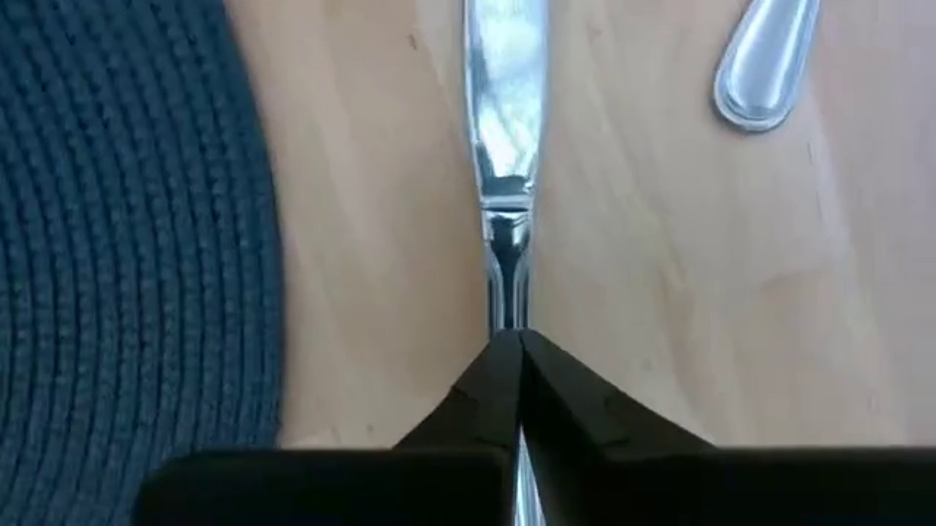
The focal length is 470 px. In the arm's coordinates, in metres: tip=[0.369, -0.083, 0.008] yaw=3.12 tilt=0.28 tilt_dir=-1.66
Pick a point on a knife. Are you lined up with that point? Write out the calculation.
Knife: pixel (505, 88)
Going straight down, the gripper lands at: (513, 336)
Error right in the picture: about -0.003 m
Error up in the picture: about 0.060 m
Picture right, in the arm's axes = (cos(yaw), sin(yaw)) = (cos(3.12), sin(3.12)) = (-1.000, 0.022)
Picture up, in the arm's axes = (-sin(yaw), cos(yaw)) = (-0.022, -1.000)
Move = error right * picture right + error up * picture up = -0.003 * (-1.000, 0.022) + 0.060 * (-0.022, -1.000) = (0.002, -0.060) m
Target = tip + move = (0.369, -0.083) + (0.002, -0.060) = (0.371, -0.143) m
Length of the move = sqrt(0.002^2 + (-0.060)^2) = 0.060 m
Lined up (within 0.02 m)? 0.060 >= 0.02, so no
